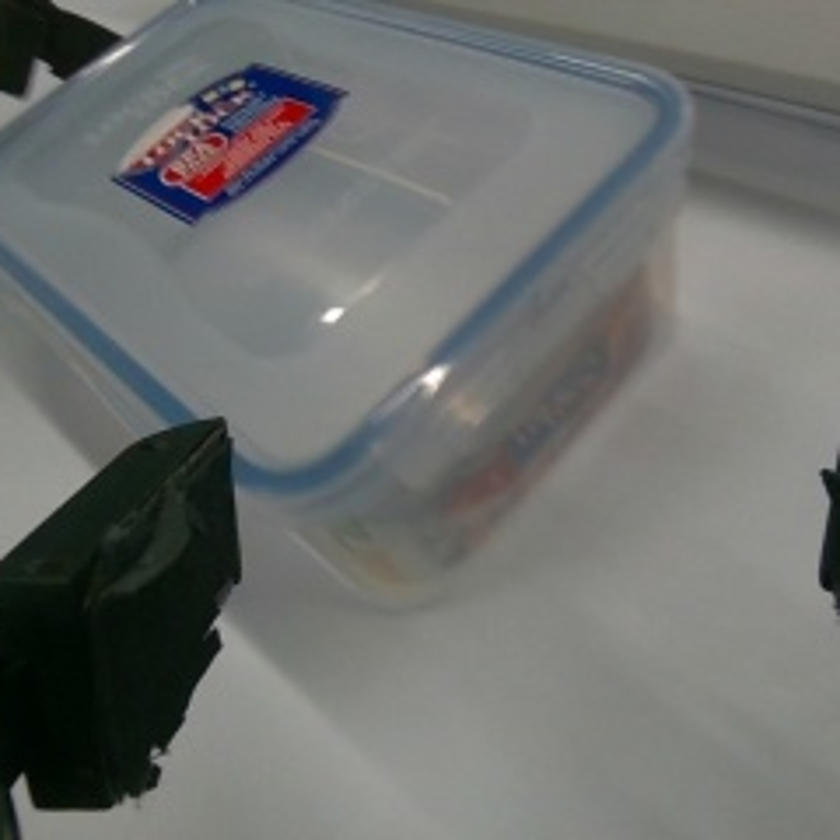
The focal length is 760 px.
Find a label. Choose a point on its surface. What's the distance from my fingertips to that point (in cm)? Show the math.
Where the fingertips would meet: at (523, 478), depth ≈ 11.2 cm
Label: at (215, 148), depth ≈ 18.2 cm
Forward = object depth − fingertip depth = 18.2 − 11.2 = 7.0 cm
Right of the fingertips ≈ -6.8 cm
Down from the fingertips ≈ -7.4 cm
Total distance = √(forward² + right² + down²) = √(7.0² + (-6.8)² + (-7.4)²) = 12.2 cm
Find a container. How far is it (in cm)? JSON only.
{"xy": [320, 218], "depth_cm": 15.7}
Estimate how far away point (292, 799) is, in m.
0.17
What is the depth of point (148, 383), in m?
0.15
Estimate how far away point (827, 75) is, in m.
0.22
